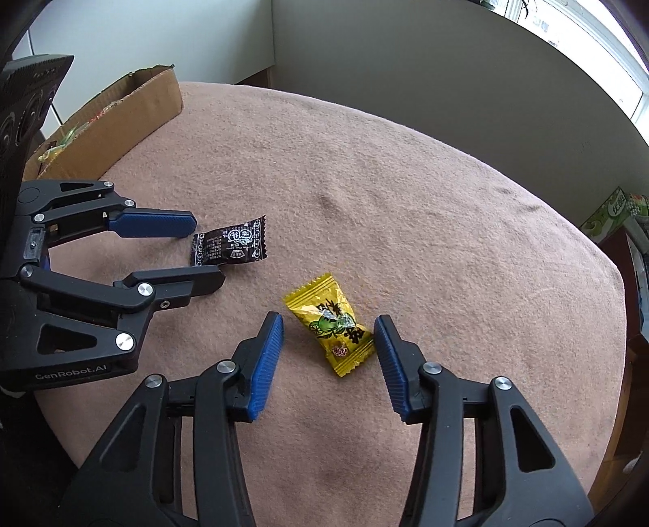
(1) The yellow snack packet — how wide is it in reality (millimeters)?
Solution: 22 mm
